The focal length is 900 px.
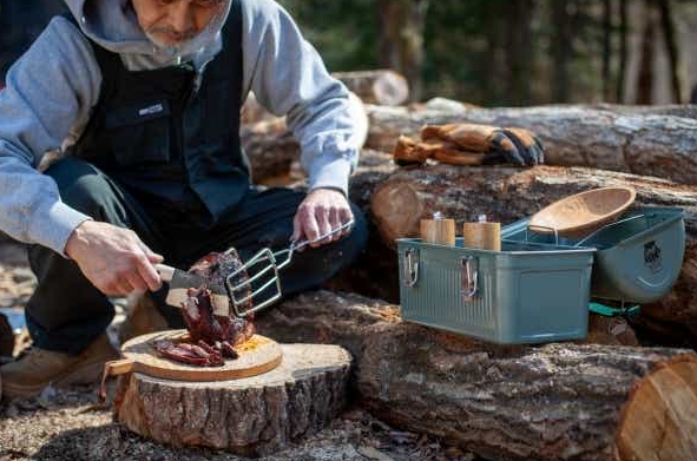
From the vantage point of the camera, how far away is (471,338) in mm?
2940

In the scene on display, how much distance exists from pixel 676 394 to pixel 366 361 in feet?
3.89

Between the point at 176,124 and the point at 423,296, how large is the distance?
54.2 inches

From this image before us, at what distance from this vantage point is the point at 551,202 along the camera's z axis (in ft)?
12.3

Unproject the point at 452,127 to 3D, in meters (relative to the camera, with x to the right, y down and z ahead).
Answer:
(0.49, -0.48, 4.20)

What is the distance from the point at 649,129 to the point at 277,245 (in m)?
2.02

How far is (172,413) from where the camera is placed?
2925 millimetres

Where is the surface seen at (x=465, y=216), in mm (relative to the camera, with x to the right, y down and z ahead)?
(511, -62, 3922)

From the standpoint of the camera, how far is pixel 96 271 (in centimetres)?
294

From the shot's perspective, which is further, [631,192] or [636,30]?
[636,30]

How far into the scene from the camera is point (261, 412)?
2943 millimetres

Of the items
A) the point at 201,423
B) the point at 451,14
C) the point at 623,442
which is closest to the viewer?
the point at 623,442

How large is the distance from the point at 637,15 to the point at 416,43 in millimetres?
15345

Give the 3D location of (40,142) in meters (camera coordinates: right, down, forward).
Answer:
(-1.16, -0.33, 3.36)

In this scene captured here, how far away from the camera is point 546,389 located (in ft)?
8.44

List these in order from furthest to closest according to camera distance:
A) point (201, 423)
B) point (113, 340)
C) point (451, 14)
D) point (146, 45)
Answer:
point (451, 14), point (113, 340), point (146, 45), point (201, 423)

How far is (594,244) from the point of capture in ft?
10.3

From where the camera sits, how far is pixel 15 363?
3.68 meters

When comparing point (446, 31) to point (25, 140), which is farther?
point (446, 31)

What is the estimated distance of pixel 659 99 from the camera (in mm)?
25917

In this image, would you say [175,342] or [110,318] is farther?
[110,318]

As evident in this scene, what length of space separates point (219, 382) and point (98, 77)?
138 centimetres

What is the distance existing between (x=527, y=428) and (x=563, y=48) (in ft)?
43.0
